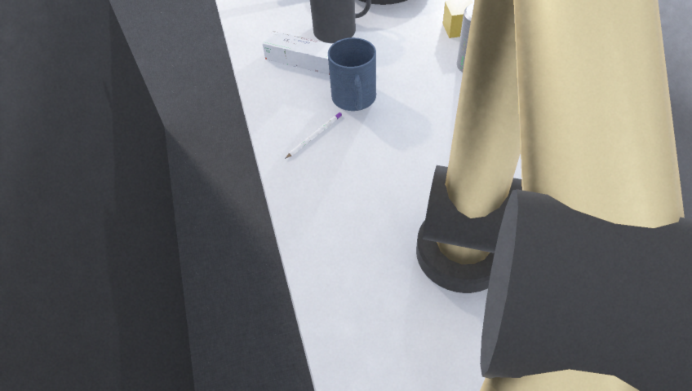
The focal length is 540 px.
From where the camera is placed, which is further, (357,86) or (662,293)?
(357,86)

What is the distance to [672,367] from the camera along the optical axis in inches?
8.98

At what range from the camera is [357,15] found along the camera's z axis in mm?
1123

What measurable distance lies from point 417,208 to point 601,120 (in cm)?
58.2

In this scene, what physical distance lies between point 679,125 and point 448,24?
0.466 meters

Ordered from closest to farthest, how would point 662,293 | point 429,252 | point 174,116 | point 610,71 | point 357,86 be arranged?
1. point 662,293
2. point 610,71
3. point 429,252
4. point 357,86
5. point 174,116

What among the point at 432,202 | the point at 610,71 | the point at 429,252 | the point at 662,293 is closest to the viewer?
the point at 662,293

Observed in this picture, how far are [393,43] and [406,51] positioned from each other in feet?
0.123

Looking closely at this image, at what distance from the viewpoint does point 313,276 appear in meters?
0.776

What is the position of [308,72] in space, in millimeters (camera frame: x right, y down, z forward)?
(-73, -243, 1059)

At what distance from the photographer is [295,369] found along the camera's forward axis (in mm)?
1305

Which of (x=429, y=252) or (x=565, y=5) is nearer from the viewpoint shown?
(x=565, y=5)

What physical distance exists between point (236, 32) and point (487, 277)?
75.9 cm

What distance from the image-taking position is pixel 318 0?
1.043 m

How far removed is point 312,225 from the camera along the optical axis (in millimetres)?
832

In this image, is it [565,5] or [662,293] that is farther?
[565,5]

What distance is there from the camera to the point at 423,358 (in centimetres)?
69.4

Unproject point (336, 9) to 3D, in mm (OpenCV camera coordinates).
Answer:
(-18, -364, 1051)

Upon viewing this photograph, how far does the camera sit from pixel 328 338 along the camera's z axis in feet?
2.353

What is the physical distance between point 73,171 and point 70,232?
0.410ft

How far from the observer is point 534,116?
0.289 meters

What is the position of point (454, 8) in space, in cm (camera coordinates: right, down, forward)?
(21.8, -37.4, 107.6)

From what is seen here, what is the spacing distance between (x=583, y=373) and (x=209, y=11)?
2.302 meters
